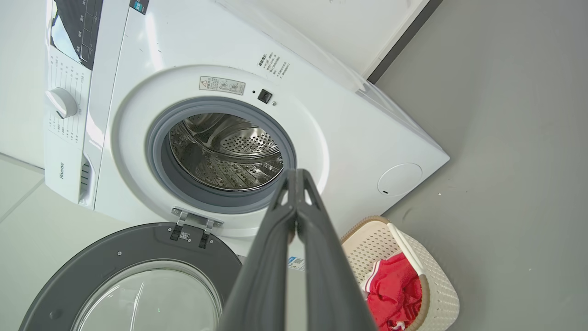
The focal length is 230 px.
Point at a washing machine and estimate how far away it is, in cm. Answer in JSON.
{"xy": [200, 100], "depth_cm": 43.7}
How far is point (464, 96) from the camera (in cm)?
60.5
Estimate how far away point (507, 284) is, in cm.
38.2
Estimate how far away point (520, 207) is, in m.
0.411
